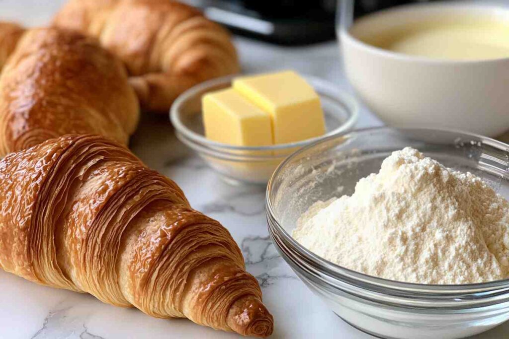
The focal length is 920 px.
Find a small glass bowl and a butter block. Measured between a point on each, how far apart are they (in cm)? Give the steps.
Small glass bowl: at (253, 156), depth ≈ 48.4 cm
Butter block: at (285, 104), depth ≈ 48.8 cm
Difference in the image plane ≈ 3.3 cm
Depth difference = 48.8 - 48.4 = 0.4 cm
Distance = √(difference in the image plane² + depth difference²) = √(3.3² + 0.4²) = 3.3 cm
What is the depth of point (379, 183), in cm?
40.5
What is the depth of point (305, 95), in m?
0.498
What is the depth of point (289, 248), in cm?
39.1
